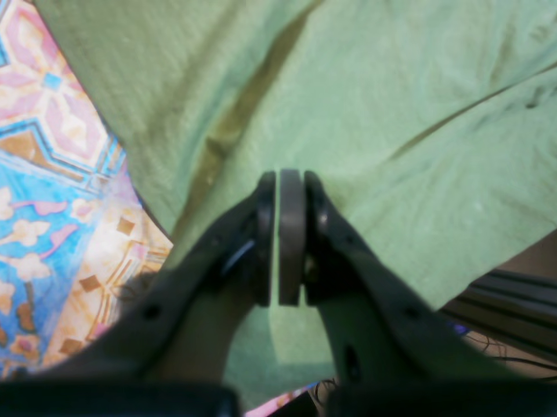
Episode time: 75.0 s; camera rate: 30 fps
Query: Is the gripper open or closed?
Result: The gripper looks closed, with its fingers together or nearly so.
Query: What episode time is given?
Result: The episode time given is 75.0 s.
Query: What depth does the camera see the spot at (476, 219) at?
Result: 23.5 cm
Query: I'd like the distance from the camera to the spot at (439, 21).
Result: 23.4 cm
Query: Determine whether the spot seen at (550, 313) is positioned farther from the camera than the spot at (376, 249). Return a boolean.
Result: true
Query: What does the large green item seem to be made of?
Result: Soft woven or knitted fabric
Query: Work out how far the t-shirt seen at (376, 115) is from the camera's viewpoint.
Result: 21.6 cm
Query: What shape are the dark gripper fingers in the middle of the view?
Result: They are long and narrow, like straight bars.
